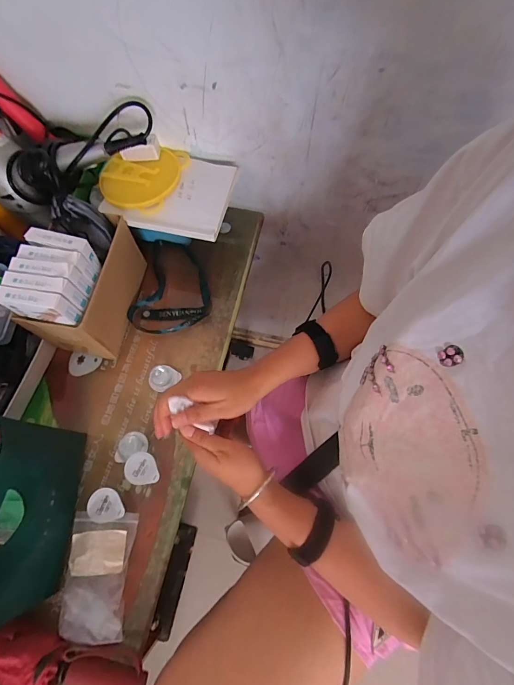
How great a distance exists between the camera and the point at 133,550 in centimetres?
48.0

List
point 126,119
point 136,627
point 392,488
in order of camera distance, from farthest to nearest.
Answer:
point 126,119
point 136,627
point 392,488

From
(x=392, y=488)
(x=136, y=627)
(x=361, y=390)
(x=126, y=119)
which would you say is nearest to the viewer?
(x=392, y=488)

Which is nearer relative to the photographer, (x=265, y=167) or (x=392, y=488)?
(x=392, y=488)

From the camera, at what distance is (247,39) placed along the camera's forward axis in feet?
1.34

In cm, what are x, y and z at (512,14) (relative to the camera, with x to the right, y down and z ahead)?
(25.1, -32.2, 34.4)

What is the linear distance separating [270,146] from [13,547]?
60.5cm

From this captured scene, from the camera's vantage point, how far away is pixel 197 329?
60.8 cm

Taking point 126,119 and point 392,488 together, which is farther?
point 126,119

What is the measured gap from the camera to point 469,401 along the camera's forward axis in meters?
0.25

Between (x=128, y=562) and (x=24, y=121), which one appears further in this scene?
(x=24, y=121)

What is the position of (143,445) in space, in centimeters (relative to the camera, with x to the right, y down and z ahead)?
(-16.9, 15.4, 52.2)

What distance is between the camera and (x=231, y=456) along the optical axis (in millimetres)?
389

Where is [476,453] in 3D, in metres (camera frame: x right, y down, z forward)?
(0.152, 0.077, 0.242)

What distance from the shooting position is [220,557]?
3.447 feet

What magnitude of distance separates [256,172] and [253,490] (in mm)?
491

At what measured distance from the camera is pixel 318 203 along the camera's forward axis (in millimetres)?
621

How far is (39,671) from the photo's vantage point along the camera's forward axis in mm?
392

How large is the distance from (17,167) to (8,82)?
147 mm

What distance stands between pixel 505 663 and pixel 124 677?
41.2 centimetres

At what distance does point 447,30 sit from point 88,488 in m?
0.71

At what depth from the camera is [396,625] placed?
335 millimetres

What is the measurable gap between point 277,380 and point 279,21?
0.40 meters
